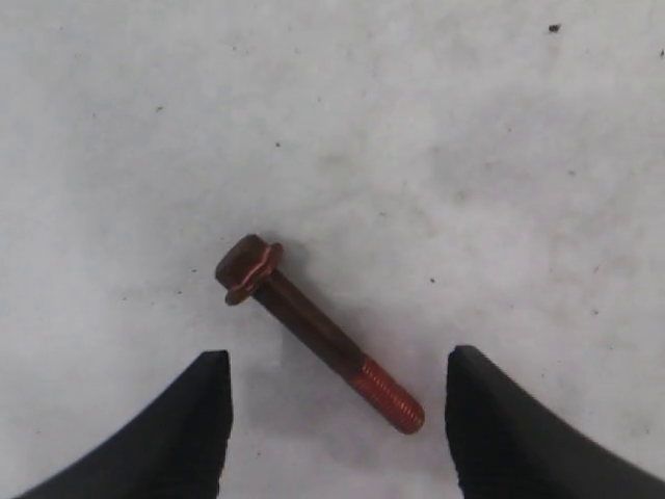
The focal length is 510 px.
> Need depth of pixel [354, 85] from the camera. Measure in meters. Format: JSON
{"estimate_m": 0.129}
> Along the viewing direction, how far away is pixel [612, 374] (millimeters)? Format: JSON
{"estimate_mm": 160}
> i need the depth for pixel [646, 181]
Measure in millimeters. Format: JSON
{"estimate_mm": 136}
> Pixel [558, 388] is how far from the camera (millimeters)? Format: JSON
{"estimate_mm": 162}
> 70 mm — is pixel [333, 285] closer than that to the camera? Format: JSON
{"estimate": false}
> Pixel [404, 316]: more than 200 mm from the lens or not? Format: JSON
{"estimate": false}
